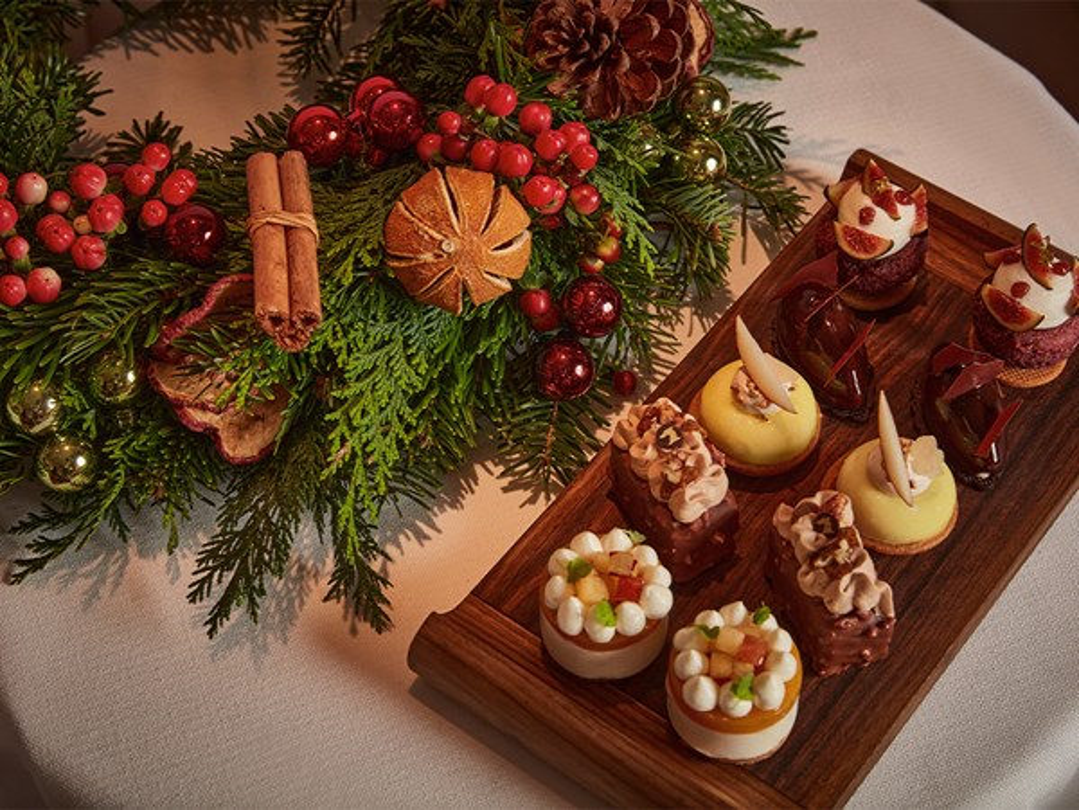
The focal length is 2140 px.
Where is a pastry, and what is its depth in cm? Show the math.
Location: (828, 585)
Endpoints: (801, 501), (855, 665)
Span in the image = √((855 - 801)² + (665 - 501)²) = 173 px
Actual span ≈ 5.7 cm
Distance from the camera = focal length · actual span / span in the image = 2140 · 5.7 / 173 = 70.5 cm
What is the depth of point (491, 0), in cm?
80.1
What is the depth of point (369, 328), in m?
0.75
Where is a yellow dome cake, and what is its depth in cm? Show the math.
Location: (759, 411)
Endpoints: (736, 319), (784, 470)
Span in the image = √((784 - 736)² + (470 - 319)²) = 158 px
Actual span ≈ 5.6 cm
Distance from the camera = focal length · actual span / span in the image = 2140 · 5.6 / 158 = 75.8 cm
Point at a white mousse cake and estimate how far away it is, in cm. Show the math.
Location: (734, 684)
Endpoints: (734, 602), (734, 762)
Span in the image = 762 - 602 = 160 px
Actual span ≈ 5.1 cm
Distance from the camera = focal length · actual span / span in the image = 2140 · 5.1 / 160 = 68.2 cm
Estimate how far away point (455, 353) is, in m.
0.78
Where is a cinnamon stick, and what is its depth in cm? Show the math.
Location: (301, 249)
Endpoints: (294, 150), (306, 344)
Span in the image = √((306 - 294)² + (344 - 150)²) = 194 px
Actual span ≈ 6.6 cm
Distance from the camera = focal length · actual span / span in the image = 2140 · 6.6 / 194 = 72.8 cm
